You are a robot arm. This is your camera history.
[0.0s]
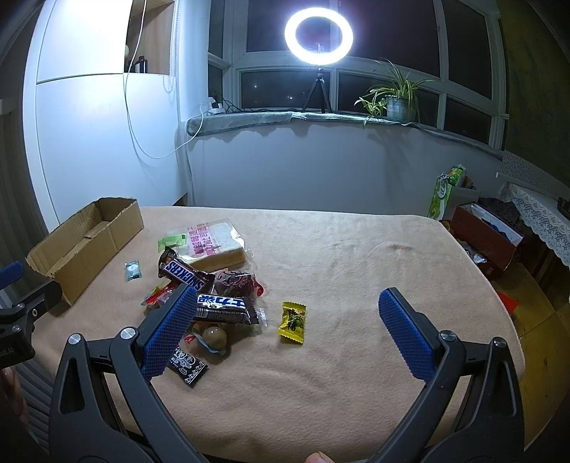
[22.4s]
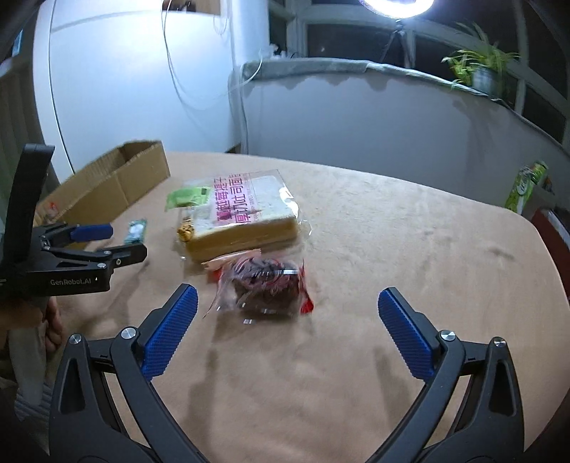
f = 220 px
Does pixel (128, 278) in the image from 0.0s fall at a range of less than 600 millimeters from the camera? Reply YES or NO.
YES.

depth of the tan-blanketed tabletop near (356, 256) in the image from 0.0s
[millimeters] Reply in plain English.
Depth: 332 millimeters.

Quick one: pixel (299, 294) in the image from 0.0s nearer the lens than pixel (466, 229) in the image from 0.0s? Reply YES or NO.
YES.

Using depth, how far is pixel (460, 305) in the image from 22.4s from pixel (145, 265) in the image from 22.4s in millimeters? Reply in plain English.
I get 296 millimeters.

